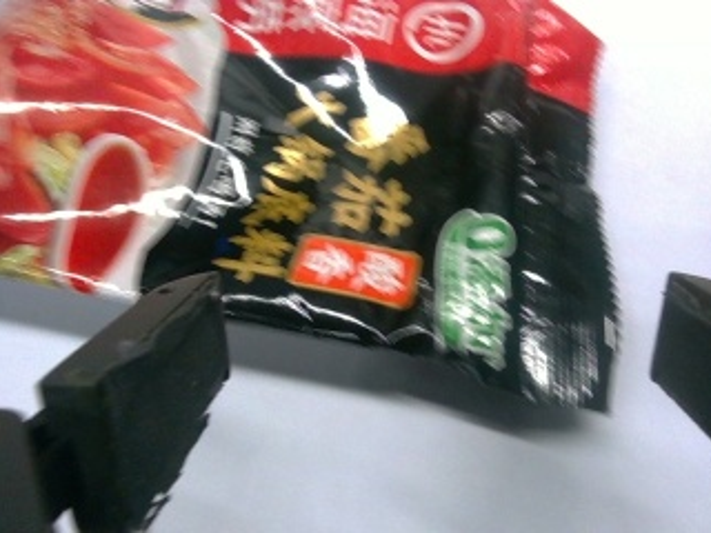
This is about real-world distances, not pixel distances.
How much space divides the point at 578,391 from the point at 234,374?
0.10 m

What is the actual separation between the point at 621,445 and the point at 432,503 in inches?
2.22

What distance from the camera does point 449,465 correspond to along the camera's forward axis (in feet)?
0.43

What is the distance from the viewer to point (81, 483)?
62 mm

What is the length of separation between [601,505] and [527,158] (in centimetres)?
10.2

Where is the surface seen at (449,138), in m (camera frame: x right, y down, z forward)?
(0.030, -0.040, 0.149)

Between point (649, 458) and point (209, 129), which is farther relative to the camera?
point (209, 129)

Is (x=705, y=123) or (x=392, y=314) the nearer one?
(x=392, y=314)

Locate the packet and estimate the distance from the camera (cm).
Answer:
(372,189), 14.4 cm

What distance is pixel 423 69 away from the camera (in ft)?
0.53

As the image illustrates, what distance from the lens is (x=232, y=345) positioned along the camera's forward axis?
15.3 cm

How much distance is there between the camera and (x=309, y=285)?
126 millimetres

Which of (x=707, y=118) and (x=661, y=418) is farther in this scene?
(x=707, y=118)

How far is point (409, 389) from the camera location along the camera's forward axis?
143 millimetres

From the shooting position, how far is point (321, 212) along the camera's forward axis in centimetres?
14.0

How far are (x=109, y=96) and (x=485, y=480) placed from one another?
160 mm

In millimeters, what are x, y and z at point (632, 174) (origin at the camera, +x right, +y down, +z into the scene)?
(104, -35, 173)

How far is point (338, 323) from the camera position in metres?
0.12
